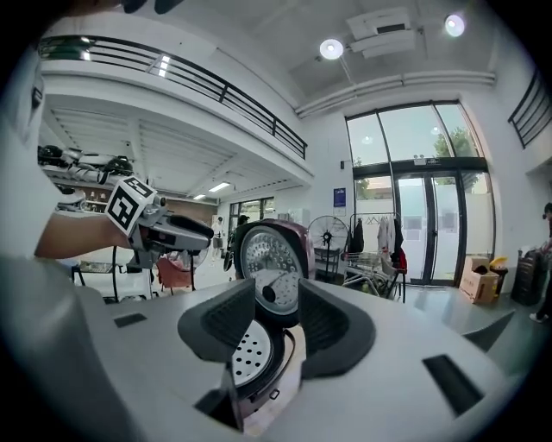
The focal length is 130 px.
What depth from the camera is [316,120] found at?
11.375 ft

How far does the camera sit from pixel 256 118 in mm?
2274

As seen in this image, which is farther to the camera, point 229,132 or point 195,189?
point 195,189

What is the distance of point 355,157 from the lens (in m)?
2.889

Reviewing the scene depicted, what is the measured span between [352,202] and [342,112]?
2.710 m

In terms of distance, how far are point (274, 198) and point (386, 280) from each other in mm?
3675

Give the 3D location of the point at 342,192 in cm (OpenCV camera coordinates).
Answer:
(156.3, -58.2, 287.6)

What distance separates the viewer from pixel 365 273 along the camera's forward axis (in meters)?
1.954

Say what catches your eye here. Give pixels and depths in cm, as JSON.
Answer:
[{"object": "lid", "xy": [271, 255], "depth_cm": 31.5}]

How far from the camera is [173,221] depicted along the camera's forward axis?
23.8cm

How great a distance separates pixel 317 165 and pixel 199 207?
5.551 meters

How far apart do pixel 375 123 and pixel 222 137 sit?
3.773 meters

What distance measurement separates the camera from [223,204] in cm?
644.0

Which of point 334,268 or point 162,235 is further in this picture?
point 334,268

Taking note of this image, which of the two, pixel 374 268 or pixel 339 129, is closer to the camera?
pixel 374 268

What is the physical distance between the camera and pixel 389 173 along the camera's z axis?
7.666ft

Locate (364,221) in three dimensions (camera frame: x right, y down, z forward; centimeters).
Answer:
(193.8, 8.7, 257.6)

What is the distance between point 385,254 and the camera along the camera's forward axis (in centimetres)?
174.2
